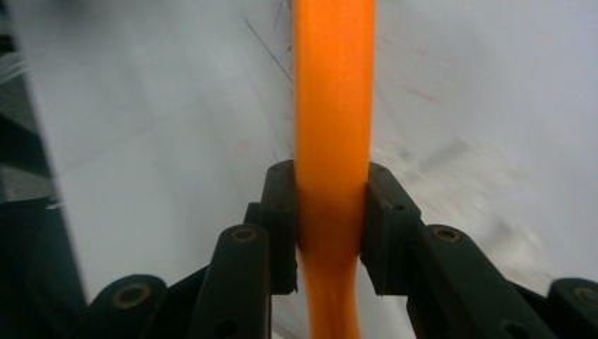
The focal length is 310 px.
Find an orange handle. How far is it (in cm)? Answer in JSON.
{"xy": [333, 21], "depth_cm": 8.0}
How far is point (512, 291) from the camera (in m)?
0.05
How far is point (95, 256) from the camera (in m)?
0.18
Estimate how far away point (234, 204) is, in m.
0.17
